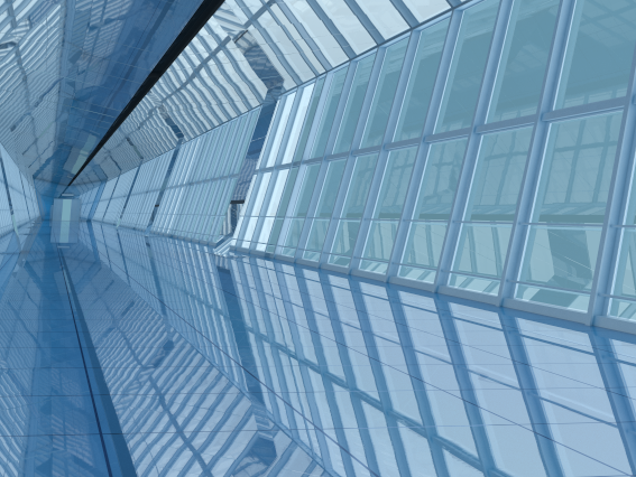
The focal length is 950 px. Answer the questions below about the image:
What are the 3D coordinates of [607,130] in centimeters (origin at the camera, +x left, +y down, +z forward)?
(-1141, -419, 3863)

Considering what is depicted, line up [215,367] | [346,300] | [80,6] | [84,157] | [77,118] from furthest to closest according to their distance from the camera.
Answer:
[84,157], [77,118], [80,6], [346,300], [215,367]

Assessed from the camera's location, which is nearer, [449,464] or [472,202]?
[449,464]

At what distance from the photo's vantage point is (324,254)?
1984 centimetres

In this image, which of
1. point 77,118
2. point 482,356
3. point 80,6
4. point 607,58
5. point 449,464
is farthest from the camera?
point 607,58

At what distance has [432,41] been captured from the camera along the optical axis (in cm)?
3748

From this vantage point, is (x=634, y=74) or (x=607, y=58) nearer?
(x=634, y=74)

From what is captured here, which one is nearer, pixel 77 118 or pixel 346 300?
pixel 346 300

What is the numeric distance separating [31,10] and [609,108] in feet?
29.3

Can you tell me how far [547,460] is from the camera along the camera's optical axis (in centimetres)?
452

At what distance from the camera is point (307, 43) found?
17530mm

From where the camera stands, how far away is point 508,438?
4.93 metres

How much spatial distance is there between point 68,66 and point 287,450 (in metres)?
16.6

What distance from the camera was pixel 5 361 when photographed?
674 cm

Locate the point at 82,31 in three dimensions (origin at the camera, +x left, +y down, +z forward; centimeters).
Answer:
(393, -330, 1557)

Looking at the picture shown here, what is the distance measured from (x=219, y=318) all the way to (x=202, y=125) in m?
28.6

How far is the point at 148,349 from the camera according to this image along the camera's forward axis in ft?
24.6

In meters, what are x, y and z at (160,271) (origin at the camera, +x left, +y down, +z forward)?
(2.69, 0.53, 17.24)

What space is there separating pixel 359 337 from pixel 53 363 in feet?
9.24

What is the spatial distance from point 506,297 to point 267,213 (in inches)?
493

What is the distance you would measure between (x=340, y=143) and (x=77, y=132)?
1002cm

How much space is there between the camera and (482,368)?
7.07m

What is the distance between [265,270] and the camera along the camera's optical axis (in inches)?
726
